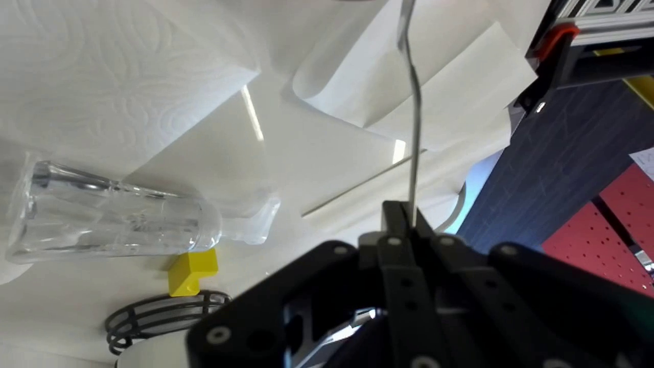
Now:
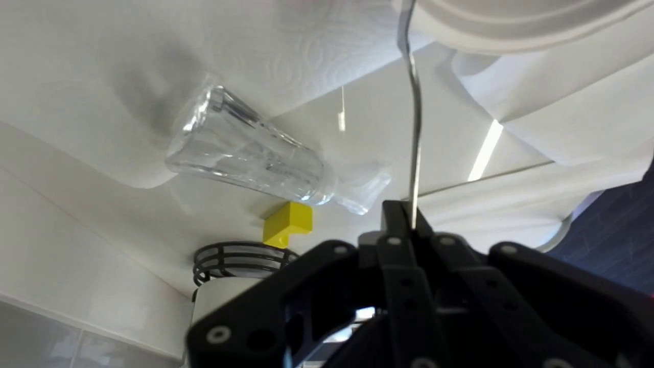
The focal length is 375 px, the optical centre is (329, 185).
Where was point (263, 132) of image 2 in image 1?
[120, 195]
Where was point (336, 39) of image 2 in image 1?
[152, 93]
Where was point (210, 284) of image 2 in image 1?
[130, 351]
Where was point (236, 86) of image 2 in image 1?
[66, 156]
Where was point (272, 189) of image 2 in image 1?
[150, 248]
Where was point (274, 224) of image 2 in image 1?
[176, 275]
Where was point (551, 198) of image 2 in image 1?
[439, 178]
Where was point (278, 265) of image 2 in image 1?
[200, 309]
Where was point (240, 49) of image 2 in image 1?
[50, 121]
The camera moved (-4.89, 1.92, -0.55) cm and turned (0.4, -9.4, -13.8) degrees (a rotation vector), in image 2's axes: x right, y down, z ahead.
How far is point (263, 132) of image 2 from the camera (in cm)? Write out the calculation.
In image 1: (120, 195)
Lens distortion: small
With the camera's turn undone = (120, 195) rotated by (-0.4, 9.4, 13.8) degrees = (197, 157)
Disparity in x = 197 - 263 = -66 px
Pixels from centre = 197 - 329 = -132 px
Depth = (focal length · move right - pixels from centre · move ahead) / disparity = (375 · (-4.89) - (-132) · (-0.55)) / (-66) = (-1833.75 - 72.6) / (-66) = -1906.35 / (-66) = 28.9 cm
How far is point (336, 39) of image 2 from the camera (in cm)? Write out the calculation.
In image 1: (152, 93)
Lens distortion: small
With the camera's turn undone = (152, 93) rotated by (-0.4, 9.4, 13.8) degrees = (247, 71)
Disparity in x = 247 - 336 = -89 px
Pixels from centre = 247 - 329 = -82 px
Depth = (focal length · move right - pixels from centre · move ahead) / disparity = (375 · (-4.89) - (-82) · (-0.55)) / (-89) = (-1833.75 - 45.1) / (-89) = -1878.85 / (-89) = 21.1 cm
